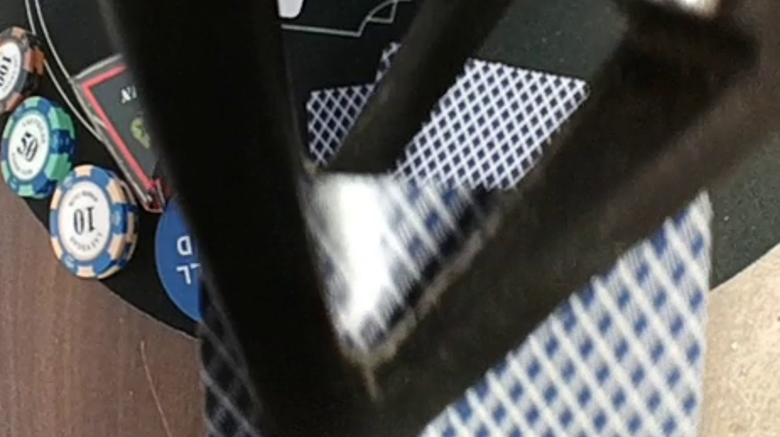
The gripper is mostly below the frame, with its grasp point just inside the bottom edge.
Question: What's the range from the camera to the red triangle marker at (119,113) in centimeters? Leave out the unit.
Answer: 18.2

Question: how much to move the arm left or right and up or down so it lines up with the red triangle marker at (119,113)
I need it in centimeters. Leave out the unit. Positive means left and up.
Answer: (12.1, 2.0)

